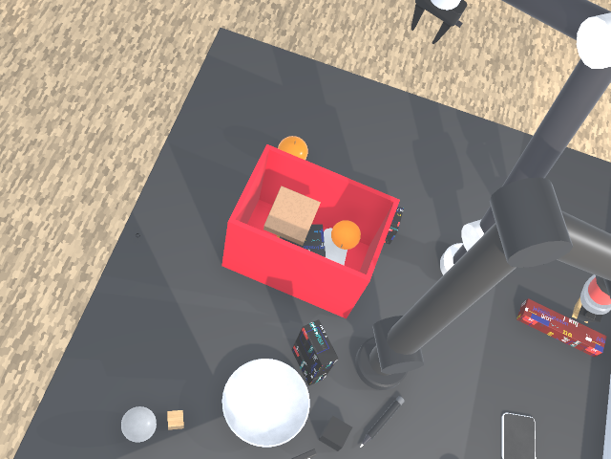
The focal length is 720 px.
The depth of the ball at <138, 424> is 1.37 m.
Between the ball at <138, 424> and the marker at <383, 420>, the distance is 0.49 m.
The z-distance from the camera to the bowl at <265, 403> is 1.49 m.
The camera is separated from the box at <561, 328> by 1.63 m.
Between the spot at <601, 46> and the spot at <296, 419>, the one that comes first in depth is the spot at <601, 46>.
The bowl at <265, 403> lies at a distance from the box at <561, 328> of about 0.69 m.
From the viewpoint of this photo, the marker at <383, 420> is 1.50 m away.
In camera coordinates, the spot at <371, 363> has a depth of 1.52 m.
